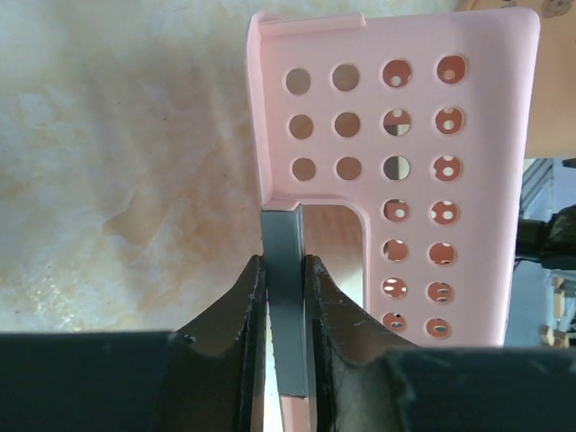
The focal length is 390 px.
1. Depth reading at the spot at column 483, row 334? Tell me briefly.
137 mm, roughly.
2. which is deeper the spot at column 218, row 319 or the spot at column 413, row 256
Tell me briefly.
The spot at column 413, row 256, by depth.
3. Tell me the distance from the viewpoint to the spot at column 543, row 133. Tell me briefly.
It's roughly 455 mm from the lens.
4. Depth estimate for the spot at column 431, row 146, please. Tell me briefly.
I'd estimate 122 mm.
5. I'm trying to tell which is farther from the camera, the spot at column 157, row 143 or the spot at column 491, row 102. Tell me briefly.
The spot at column 157, row 143 is the farther one.
